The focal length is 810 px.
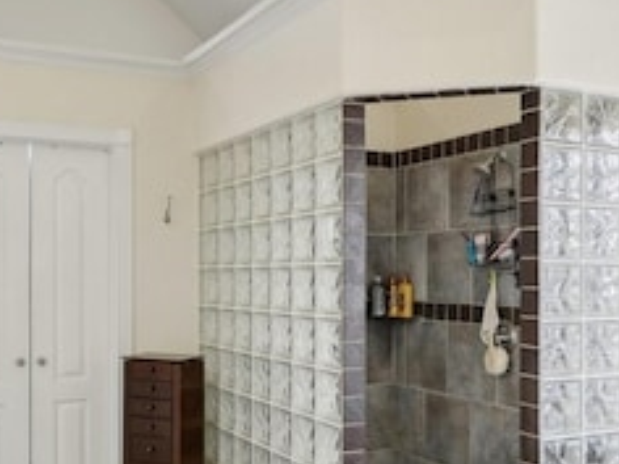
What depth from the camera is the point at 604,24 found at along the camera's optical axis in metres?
2.96

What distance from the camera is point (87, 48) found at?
425 cm

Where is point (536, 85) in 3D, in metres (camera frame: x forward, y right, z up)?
(2.83, 0.77, 0.49)

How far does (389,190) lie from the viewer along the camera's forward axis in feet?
16.1

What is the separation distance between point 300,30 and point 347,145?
587 mm

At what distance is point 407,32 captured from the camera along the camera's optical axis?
2.99 meters

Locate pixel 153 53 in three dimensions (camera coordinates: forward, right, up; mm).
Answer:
(4596, -867, 970)

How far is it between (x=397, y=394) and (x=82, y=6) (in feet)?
9.23

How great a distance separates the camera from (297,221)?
3403mm

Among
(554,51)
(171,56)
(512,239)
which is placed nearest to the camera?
(554,51)

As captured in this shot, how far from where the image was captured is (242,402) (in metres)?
3.84

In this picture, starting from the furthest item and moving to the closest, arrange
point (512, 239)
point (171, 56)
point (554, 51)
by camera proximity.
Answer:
1. point (171, 56)
2. point (512, 239)
3. point (554, 51)

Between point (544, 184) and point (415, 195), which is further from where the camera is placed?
point (415, 195)

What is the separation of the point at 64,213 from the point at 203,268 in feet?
2.58

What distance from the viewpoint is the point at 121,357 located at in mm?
4225

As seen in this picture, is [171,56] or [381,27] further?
[171,56]

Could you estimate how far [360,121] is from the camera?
10.2 ft

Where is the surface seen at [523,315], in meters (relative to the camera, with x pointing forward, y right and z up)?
(2.87, 0.76, -0.30)

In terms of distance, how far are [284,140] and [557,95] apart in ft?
3.87

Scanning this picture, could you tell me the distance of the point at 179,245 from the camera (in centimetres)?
446

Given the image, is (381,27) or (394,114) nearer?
(381,27)

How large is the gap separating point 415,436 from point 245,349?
137 centimetres

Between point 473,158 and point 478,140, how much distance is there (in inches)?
4.0
